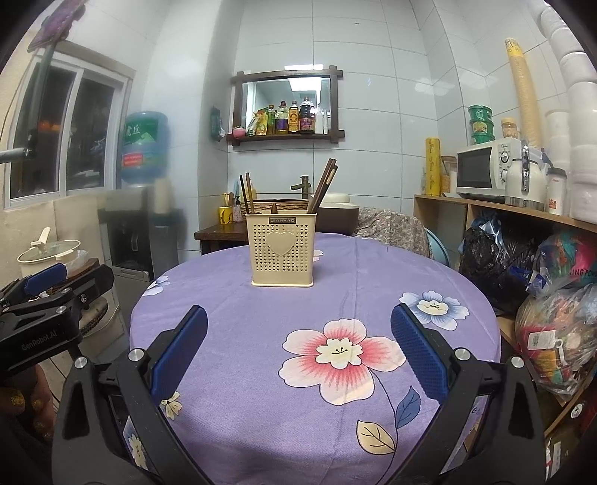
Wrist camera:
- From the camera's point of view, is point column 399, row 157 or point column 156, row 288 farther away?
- point column 399, row 157
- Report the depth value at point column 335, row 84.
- 127.0 cm
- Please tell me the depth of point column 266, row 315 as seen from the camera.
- 36.9 cm
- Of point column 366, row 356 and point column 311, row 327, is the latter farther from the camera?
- yes
